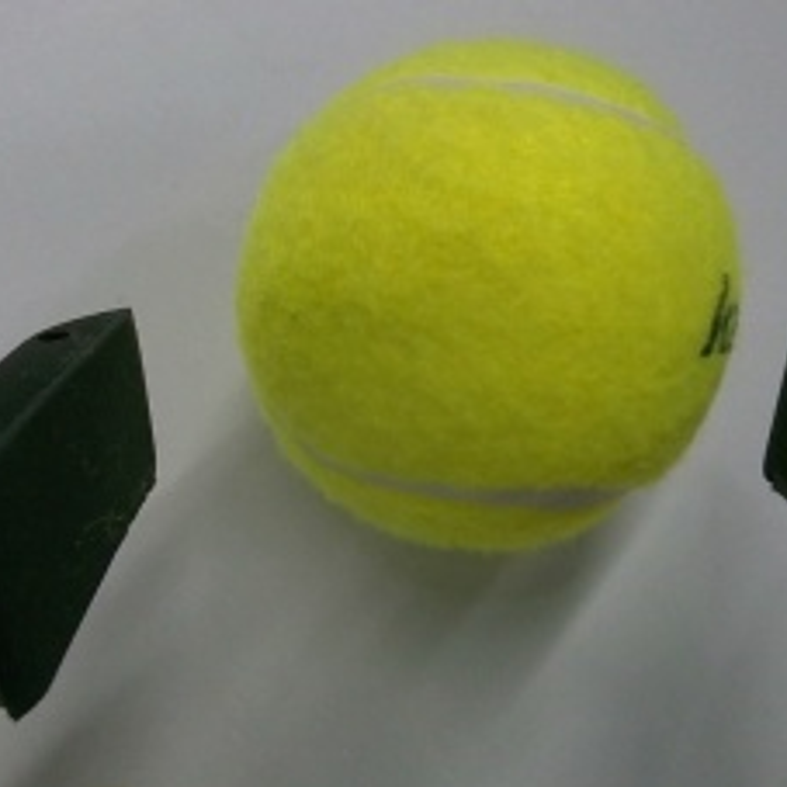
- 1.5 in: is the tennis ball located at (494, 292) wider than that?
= Yes
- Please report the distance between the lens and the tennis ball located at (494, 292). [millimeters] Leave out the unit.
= 75
